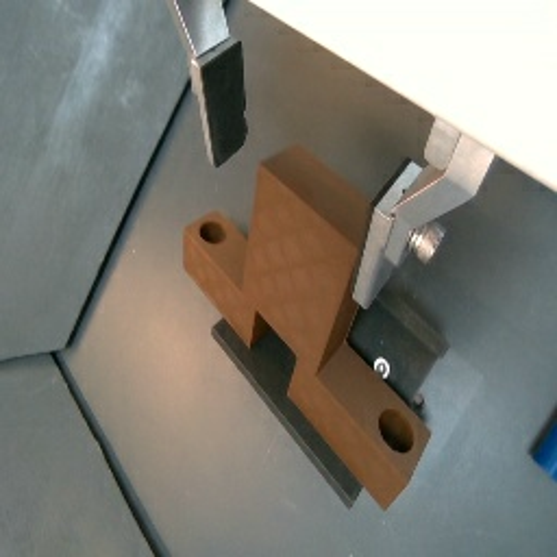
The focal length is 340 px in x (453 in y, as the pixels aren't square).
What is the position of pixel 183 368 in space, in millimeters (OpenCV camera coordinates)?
(-74, 57, 285)

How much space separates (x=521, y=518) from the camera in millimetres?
184

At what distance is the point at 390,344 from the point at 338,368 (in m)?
0.04

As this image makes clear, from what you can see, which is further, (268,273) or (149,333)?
(149,333)

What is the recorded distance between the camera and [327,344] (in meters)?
0.17

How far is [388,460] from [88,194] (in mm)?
297

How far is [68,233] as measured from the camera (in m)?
0.32

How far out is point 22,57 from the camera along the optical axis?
0.28m

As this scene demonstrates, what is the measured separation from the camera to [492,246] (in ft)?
0.66

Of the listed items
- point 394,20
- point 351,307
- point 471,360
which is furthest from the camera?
point 471,360

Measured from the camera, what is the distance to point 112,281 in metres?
0.33

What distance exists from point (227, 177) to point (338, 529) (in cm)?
21.5

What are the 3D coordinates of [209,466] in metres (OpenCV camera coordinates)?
(-0.049, 0.111, 0.266)

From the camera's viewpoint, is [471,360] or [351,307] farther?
[471,360]

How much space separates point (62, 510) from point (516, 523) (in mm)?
325

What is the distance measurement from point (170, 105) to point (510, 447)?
12.49 inches

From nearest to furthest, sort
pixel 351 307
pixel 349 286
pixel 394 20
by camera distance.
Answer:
pixel 394 20
pixel 349 286
pixel 351 307

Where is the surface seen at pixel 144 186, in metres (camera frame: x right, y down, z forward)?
(-0.122, -0.066, 0.325)

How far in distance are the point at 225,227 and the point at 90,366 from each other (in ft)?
0.64

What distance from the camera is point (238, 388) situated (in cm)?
26.2

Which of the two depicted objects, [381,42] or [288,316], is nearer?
[381,42]

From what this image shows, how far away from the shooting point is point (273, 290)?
0.622 feet

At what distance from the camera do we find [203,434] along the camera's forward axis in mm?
271
